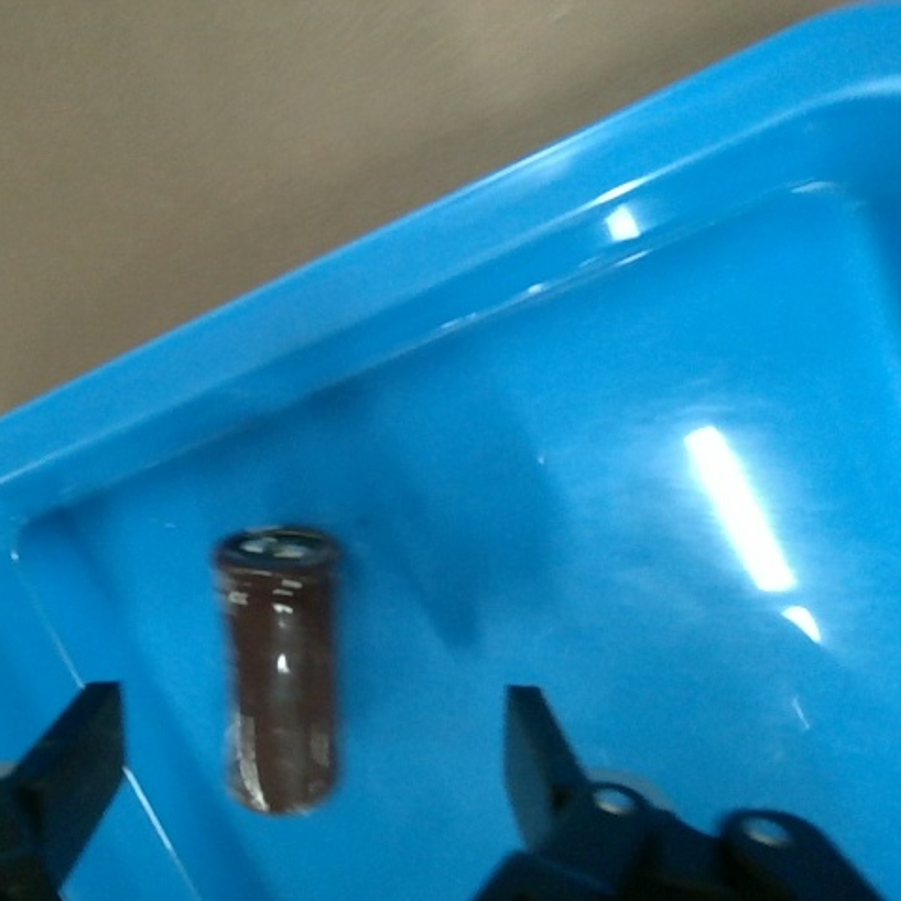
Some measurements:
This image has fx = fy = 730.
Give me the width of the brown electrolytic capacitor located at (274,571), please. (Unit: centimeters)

2.3 cm

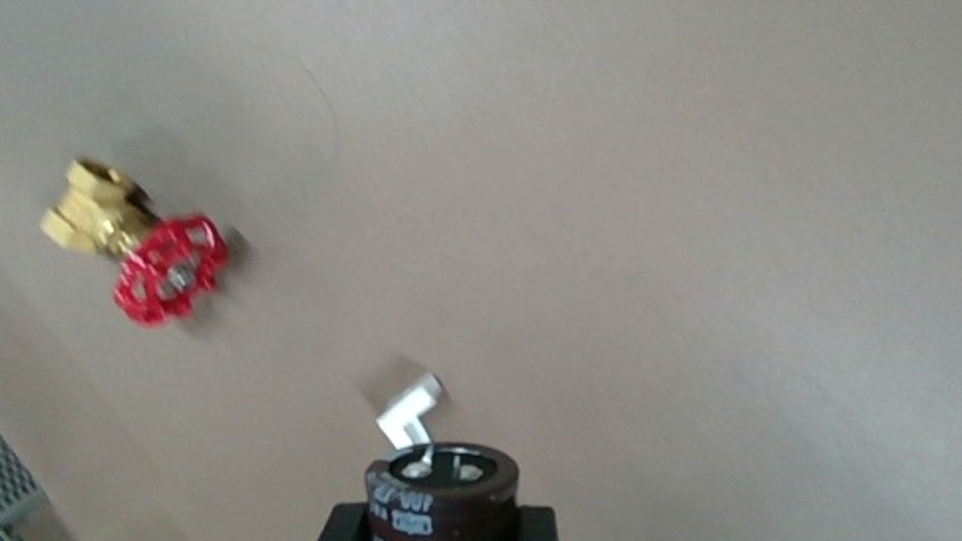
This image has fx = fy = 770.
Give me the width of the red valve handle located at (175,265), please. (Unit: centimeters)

4.8 cm

